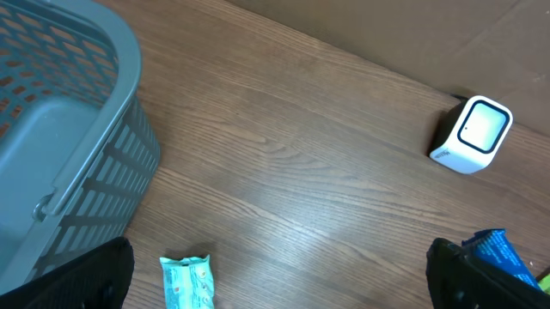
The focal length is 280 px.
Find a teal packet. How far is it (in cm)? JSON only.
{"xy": [187, 274], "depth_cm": 41.1}
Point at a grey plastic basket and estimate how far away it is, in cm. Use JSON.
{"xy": [81, 150], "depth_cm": 21.4}
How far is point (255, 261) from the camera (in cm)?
45.9
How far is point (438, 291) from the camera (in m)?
0.081
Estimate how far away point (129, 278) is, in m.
0.094
